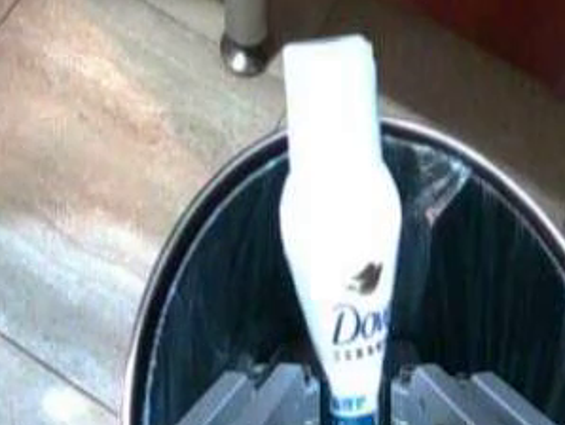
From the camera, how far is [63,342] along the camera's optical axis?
63.2 centimetres

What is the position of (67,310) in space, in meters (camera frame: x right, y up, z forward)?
(-0.219, -0.073, 0.643)

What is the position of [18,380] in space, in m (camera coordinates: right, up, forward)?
(-0.256, -0.121, 0.616)

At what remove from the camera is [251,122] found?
2.363 ft

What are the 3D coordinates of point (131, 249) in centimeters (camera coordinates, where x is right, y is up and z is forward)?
(-16.1, -2.9, 66.9)

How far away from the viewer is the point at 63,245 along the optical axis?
667 millimetres

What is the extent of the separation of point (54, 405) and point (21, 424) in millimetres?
30

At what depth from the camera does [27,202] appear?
67.9cm

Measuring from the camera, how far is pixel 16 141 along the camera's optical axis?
2.298 ft

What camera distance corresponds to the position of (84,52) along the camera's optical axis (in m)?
0.74

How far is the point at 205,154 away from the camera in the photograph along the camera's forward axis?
706 mm

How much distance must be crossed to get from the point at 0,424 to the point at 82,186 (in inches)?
7.73

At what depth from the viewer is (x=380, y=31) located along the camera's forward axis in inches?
29.12

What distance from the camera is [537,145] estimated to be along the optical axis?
682 mm
